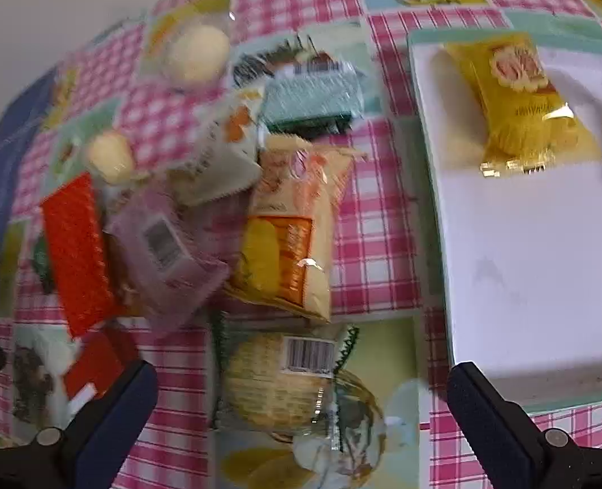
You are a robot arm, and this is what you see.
1. Depth estimate for the white tray at x=576, y=270, please.
Around 14.6 cm.
2. Which has the larger distance to the camera, the yellow packet at x=520, y=100 or the large red packet at x=78, y=253?
The large red packet.
3. Depth check: is the spot at pixel x=223, y=352 in front of the spot at pixel x=520, y=416 from the camera's point of view?
No.
4. Of the spot at pixel x=289, y=484 and the spot at pixel x=458, y=197, which sits deeper in the scene?
The spot at pixel x=458, y=197.
